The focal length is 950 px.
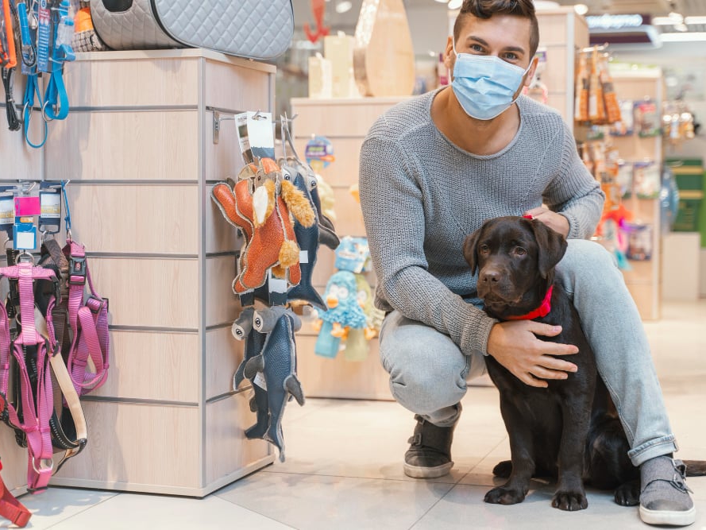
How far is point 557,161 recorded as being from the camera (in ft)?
8.38

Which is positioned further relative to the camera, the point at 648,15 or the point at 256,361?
the point at 648,15

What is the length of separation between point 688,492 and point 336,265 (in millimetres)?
1815

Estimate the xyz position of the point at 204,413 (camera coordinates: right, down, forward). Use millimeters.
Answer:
(-386, 386, 2468)

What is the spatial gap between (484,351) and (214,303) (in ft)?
2.40

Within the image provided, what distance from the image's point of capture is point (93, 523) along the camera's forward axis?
7.39ft

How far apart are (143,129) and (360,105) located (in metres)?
1.60

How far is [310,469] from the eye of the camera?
9.00ft

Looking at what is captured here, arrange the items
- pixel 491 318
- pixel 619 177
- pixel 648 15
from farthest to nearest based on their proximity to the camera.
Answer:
pixel 648 15, pixel 619 177, pixel 491 318

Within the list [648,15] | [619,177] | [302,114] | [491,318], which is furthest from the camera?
[648,15]

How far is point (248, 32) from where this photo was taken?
8.45 feet

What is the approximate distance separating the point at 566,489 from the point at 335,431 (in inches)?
45.0

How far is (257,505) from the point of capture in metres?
2.40

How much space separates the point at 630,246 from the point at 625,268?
0.63m

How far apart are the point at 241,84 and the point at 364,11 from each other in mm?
1582

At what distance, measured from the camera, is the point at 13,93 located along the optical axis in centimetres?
241

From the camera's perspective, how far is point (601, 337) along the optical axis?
231 centimetres

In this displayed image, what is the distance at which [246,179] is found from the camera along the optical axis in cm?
243

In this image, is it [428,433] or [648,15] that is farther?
[648,15]

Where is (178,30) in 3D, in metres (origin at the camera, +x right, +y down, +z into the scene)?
(-0.44, -0.59, 2.39)

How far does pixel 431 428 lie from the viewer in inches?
105

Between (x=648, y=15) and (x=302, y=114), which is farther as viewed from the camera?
(x=648, y=15)

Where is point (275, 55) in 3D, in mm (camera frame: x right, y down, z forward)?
(-219, -597, 2704)
